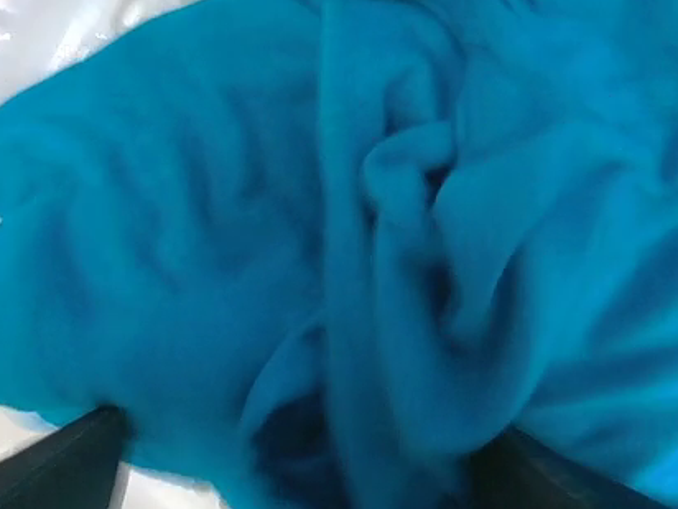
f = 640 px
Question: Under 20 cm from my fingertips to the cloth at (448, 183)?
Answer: Yes.

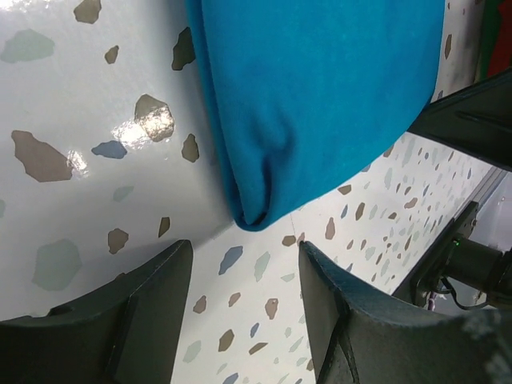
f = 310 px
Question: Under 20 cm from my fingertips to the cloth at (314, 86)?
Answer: Yes.

